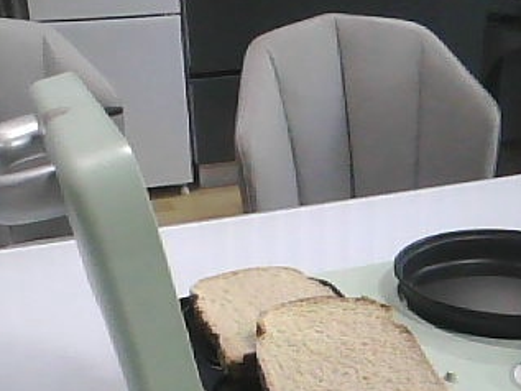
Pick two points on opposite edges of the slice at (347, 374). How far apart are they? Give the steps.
True span ≈ 10.3 cm
Edge pixels: (264, 382), (431, 367)
Apparent span = √((431 − 264)² + (382 − 367)²) = 168 px
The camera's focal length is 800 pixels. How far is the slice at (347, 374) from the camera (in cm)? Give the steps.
Distance = focal length × true span / apparent span = 800 × 10.3 / 168 = 49.0 cm
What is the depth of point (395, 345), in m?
0.51
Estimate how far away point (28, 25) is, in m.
1.70
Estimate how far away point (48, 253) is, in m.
0.89
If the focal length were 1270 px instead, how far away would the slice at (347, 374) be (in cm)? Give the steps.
Distance = focal length × true span / apparent span = 1270 × 10.3 / 168 = 77.9 cm
